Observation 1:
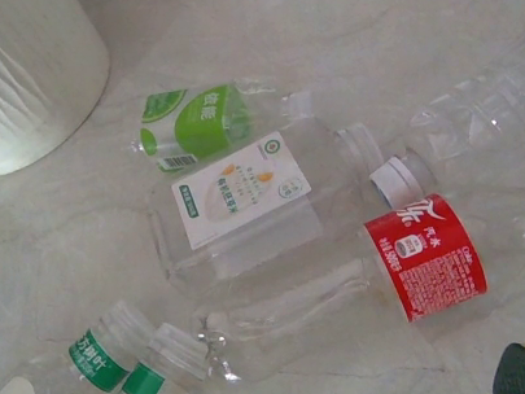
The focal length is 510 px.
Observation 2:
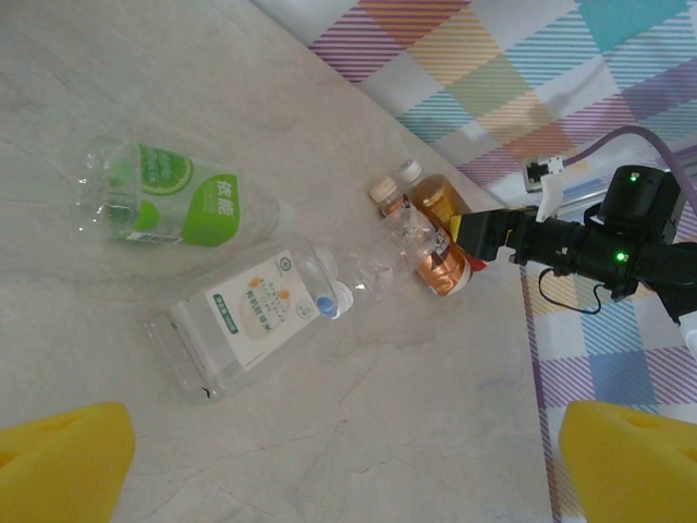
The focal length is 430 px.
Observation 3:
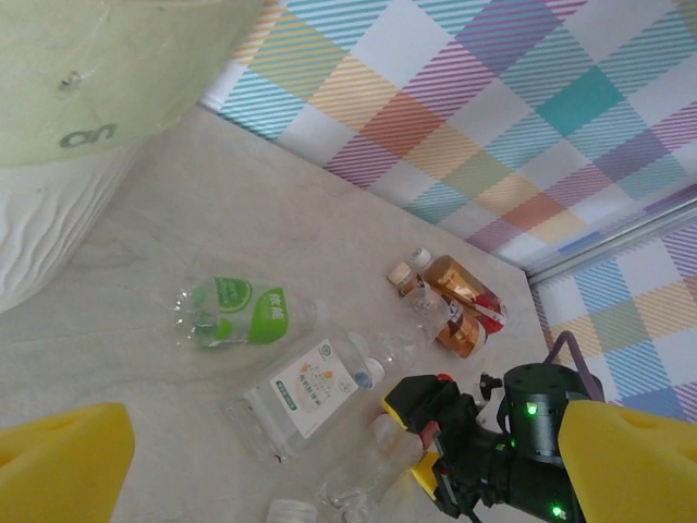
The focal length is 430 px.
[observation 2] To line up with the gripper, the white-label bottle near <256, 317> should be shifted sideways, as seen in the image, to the right.
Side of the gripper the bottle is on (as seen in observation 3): left
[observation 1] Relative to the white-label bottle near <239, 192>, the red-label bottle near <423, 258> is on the right in the image.
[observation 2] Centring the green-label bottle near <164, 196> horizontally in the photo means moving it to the right.
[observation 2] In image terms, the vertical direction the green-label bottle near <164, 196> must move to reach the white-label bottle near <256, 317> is down.
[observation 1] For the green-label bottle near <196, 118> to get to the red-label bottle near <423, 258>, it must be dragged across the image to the right.
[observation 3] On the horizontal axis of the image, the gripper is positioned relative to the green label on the right.
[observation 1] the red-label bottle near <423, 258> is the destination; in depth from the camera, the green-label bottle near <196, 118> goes closer
